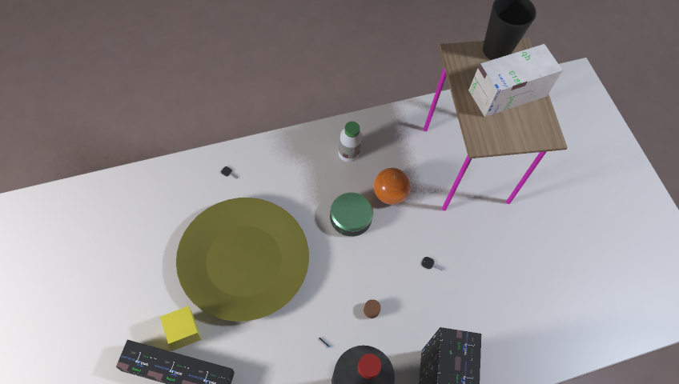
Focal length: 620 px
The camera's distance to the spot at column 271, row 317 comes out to 1156 mm.
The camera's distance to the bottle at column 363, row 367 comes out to 818 mm.
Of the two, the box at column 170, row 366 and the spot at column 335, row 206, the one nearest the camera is the box at column 170, row 366.
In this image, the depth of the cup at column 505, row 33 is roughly 1053 mm.
